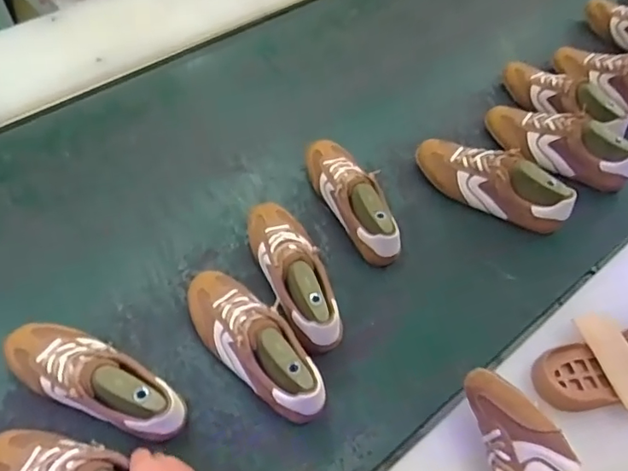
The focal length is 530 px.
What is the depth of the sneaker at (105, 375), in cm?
66.1
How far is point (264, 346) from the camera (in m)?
0.658
